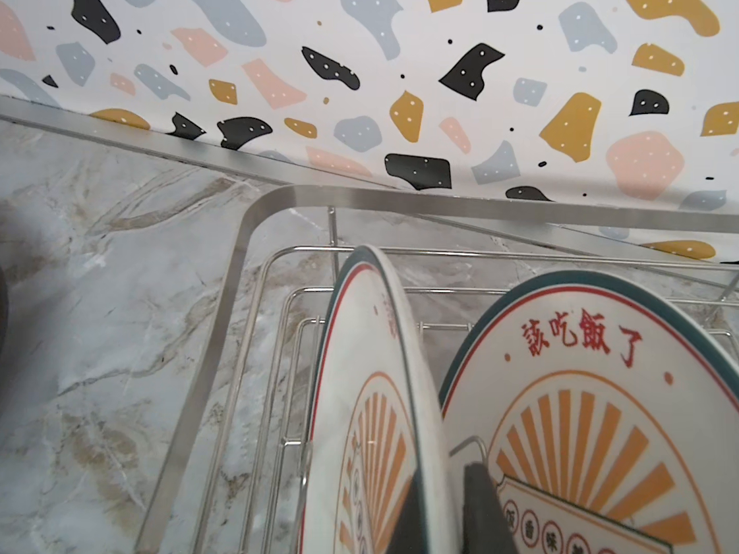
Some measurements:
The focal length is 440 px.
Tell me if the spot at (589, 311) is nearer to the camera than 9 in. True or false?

true

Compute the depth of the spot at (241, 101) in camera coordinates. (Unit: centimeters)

36.5 cm from the camera.

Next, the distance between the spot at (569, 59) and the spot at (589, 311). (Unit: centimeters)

The distance is about 18.9 cm.

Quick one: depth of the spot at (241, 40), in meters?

I'd say 0.322 m.

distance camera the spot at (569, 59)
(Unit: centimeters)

25.7 cm, roughly.

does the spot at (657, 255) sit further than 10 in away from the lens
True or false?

true

